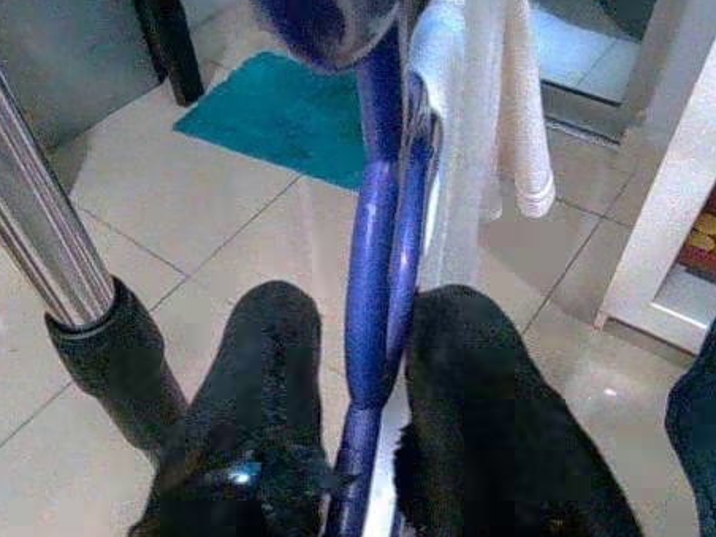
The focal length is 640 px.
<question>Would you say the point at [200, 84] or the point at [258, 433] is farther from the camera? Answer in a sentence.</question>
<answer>In terms of distance to the camera, between the point at [200, 84] and the point at [258, 433] the larger belongs to the point at [200, 84].</answer>
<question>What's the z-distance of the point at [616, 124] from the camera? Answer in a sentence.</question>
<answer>Looking through the camera, the point at [616, 124] is about 1.236 m away.</answer>
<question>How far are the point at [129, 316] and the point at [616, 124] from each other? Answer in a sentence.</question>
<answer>The point at [129, 316] and the point at [616, 124] sit about 1.204 m from each other.</answer>
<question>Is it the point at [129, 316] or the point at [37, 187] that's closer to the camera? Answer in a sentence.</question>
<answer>Of the point at [129, 316] and the point at [37, 187], the lower depth value goes to the point at [37, 187].</answer>
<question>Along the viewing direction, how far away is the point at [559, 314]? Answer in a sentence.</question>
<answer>The point at [559, 314] is at a depth of 1.032 m.</answer>
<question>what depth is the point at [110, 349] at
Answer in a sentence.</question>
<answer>The distance from the camera to the point at [110, 349] comes out to 0.207 m.</answer>
